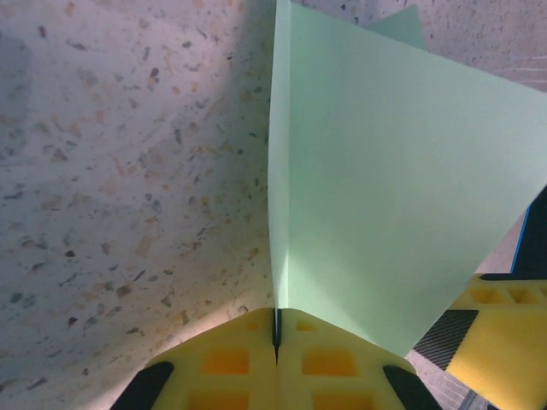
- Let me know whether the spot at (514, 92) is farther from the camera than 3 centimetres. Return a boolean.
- True
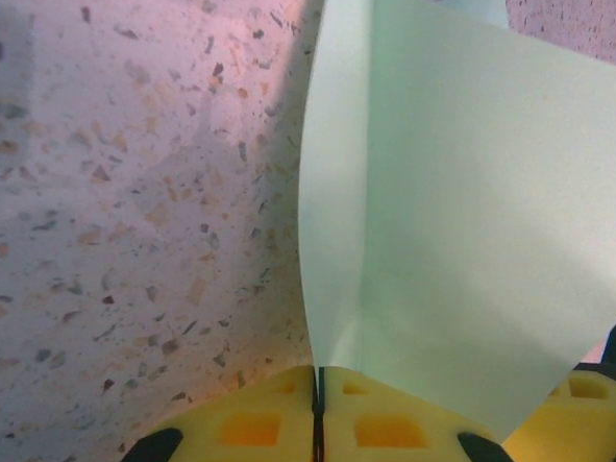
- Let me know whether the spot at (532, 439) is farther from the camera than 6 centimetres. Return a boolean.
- True
